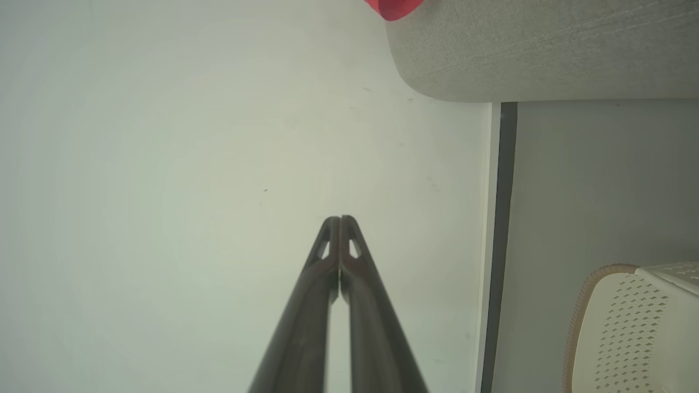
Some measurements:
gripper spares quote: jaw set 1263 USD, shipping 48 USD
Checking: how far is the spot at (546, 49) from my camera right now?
6.8 in
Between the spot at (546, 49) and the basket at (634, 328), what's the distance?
17.9 in
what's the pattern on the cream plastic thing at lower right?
rows of small holes
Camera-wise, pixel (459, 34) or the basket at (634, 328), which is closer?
pixel (459, 34)
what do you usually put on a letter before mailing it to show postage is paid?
a stamp
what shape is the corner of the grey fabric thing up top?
rounded
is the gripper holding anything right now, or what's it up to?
nothing held, jaws closed over a white surface
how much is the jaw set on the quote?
1263 USD
